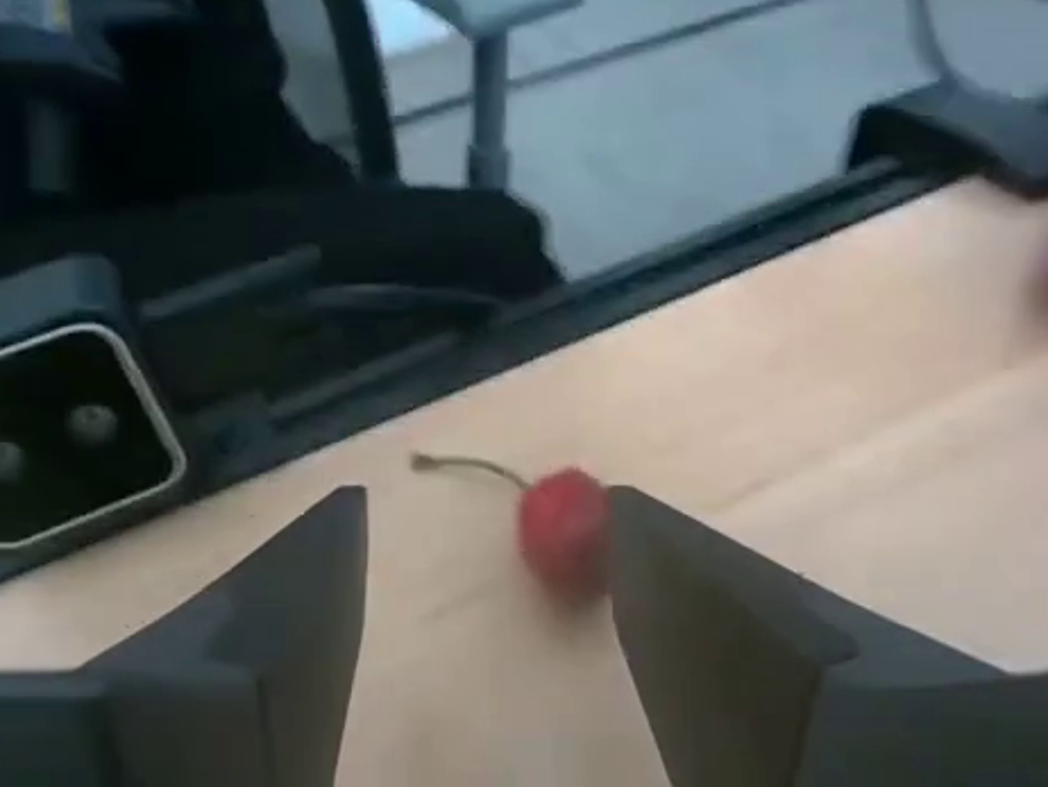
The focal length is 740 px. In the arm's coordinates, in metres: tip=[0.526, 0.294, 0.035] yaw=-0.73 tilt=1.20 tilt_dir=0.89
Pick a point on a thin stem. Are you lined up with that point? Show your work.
Thin stem: at (423, 461)
Spot straight below the gripper: (511, 642)
Error right in the picture ~ -0.016 m
Error up in the picture ~ 0.045 m
Picture right, in the arm's axes = (cos(yaw), sin(yaw)) = (cos(-0.73), sin(-0.73)) = (0.745, -0.667)
Picture up, in the arm's axes = (-sin(yaw), cos(yaw)) = (0.667, 0.745)
Move = error right * picture right + error up * picture up = -0.016 * (0.745, -0.667) + 0.045 * (0.667, 0.745) = (0.018, 0.044) m
New position = tip + move = (0.526, 0.294) + (0.018, 0.044) = (0.544, 0.338) m
Length of the move = sqrt(0.018**2 + 0.044**2) = 0.048 m
Lined up (within 0.02 m)? 0.048 >= 0.02, so no
